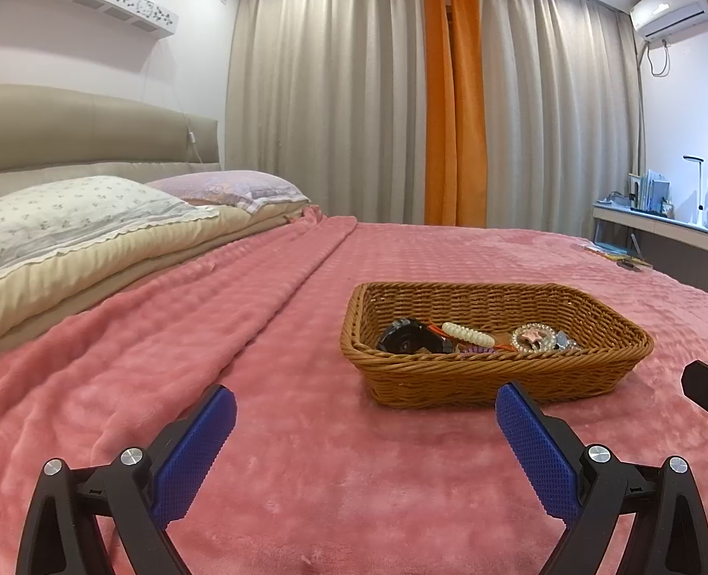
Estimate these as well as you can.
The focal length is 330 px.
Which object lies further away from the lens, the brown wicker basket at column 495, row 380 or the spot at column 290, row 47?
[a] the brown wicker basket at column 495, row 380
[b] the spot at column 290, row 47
[b] the spot at column 290, row 47
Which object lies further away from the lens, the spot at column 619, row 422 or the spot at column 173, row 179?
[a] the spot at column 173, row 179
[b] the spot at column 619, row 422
[a] the spot at column 173, row 179
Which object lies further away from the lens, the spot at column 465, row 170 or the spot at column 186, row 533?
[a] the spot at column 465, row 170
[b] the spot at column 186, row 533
[a] the spot at column 465, row 170
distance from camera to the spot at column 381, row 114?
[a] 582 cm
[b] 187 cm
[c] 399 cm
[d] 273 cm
[b] 187 cm
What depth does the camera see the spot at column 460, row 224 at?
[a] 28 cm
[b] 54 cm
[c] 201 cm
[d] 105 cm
[c] 201 cm
